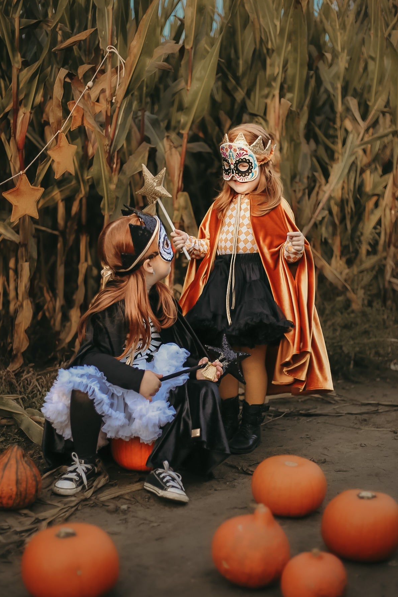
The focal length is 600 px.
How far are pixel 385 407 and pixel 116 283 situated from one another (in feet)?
6.12

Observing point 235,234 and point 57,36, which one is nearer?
point 235,234

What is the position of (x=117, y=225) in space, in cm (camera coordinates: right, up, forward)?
(-31, 28, 230)

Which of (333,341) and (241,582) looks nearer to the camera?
(241,582)

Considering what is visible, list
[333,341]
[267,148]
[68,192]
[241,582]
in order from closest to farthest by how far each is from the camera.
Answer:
[241,582], [267,148], [68,192], [333,341]

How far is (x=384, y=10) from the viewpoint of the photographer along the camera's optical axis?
13.7 ft

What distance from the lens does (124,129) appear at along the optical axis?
290 centimetres

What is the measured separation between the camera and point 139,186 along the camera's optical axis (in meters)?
3.46

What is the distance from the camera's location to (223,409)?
9.39ft

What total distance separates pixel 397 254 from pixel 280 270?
6.09 ft

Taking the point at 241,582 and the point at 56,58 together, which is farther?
the point at 56,58

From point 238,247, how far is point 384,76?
188 centimetres

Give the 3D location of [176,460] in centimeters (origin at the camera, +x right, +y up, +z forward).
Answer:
(-8, -61, 224)

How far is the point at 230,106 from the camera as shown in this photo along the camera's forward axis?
12.2 feet

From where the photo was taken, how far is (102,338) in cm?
227

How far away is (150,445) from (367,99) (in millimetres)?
2921

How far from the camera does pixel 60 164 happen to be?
8.73 feet

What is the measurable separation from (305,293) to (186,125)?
1101mm

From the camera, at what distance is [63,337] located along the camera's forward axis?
11.5 feet

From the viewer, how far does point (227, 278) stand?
2787 mm

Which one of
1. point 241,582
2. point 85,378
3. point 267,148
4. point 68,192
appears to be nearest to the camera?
point 241,582

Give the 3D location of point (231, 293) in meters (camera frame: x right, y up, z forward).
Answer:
(0.15, 0.02, 2.75)

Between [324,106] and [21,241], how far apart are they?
7.78ft
